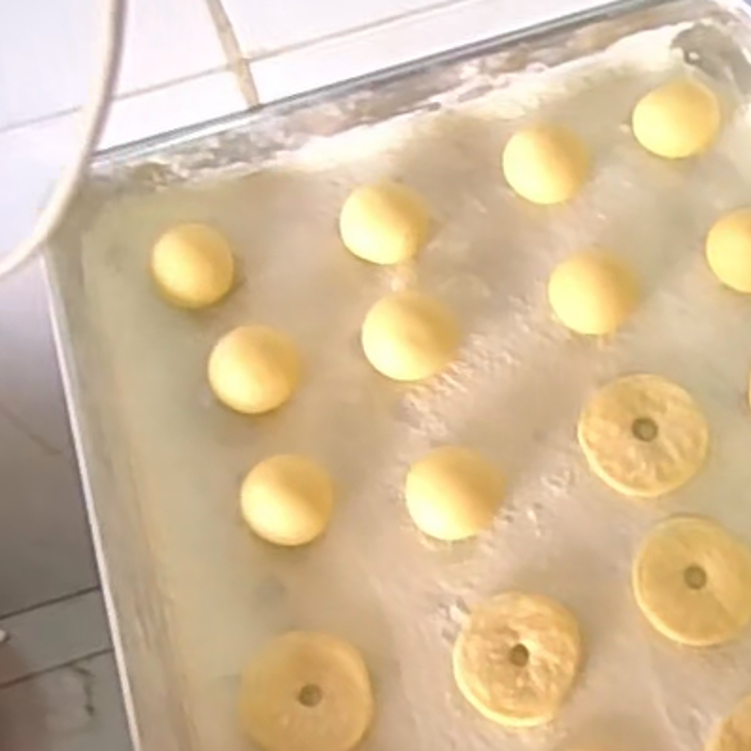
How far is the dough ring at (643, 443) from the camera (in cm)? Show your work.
Opposite edges: (577, 436), (710, 436)
True span ≈ 6.7 cm
Apparent span = 710 − 577 = 133 px
Focal length ≈ 1110 px
Depth = focal length × true span ÷ apparent span = 1110 × 6.7 ÷ 133 = 55.9 cm
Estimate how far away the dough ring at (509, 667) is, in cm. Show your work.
Opposite edges: (517, 591), (517, 727)
True span ≈ 6.4 cm
Apparent span = 727 − 591 = 136 px
Depth = focal length × true span ÷ apparent span = 1110 × 6.4 ÷ 136 = 52.2 cm
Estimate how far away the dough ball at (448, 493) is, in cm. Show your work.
Opposite edges: (403, 493), (505, 493)
True span ≈ 5.0 cm
Apparent span = 505 − 403 = 102 px
Depth = focal length × true span ÷ apparent span = 1110 × 5.0 ÷ 102 = 54.4 cm
